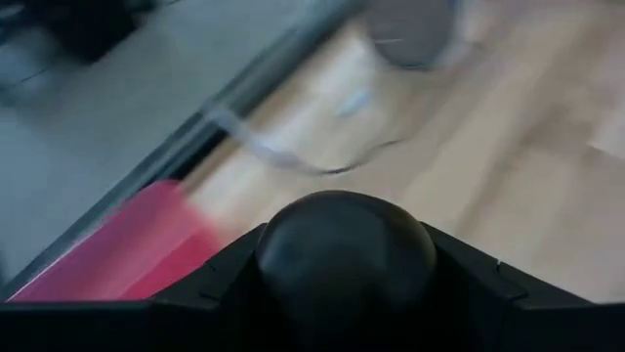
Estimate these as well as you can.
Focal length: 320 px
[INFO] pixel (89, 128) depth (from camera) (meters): 1.802
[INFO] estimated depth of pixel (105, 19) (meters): 2.045
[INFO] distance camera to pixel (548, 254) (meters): 0.212
